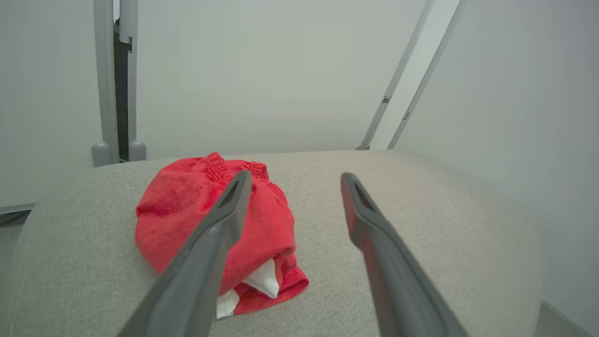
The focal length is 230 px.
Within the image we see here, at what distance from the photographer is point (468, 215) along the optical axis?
1.621 ft

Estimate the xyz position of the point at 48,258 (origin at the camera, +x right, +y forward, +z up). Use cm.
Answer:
(-24.3, 21.0, -8.9)

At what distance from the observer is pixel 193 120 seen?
0.67 meters

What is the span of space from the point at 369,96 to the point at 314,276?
3.341 feet

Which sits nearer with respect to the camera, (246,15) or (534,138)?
(246,15)

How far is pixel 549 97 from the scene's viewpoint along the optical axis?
65.9 cm

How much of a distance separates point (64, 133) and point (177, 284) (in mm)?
684

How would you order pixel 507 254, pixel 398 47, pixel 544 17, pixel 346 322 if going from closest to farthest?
1. pixel 346 322
2. pixel 507 254
3. pixel 544 17
4. pixel 398 47

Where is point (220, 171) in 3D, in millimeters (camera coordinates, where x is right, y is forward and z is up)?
(-84, 252, -4)

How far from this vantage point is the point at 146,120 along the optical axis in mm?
598

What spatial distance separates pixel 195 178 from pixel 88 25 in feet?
1.59

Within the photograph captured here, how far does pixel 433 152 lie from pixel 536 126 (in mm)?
347

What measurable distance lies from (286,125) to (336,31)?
37.3 cm

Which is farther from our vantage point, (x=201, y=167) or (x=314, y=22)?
(x=314, y=22)

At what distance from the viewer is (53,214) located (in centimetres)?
25.6

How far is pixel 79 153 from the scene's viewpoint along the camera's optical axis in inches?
21.38

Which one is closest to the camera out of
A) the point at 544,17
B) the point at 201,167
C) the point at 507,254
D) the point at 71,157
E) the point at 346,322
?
the point at 346,322

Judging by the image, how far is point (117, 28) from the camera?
0.47 meters

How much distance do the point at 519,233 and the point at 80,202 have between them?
817mm

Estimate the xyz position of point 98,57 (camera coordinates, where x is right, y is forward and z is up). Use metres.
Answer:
(-0.428, 0.473, 0.236)

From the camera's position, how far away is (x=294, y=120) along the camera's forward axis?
2.966 feet

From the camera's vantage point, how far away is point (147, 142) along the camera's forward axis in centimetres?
63.1

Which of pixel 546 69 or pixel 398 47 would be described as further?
pixel 398 47
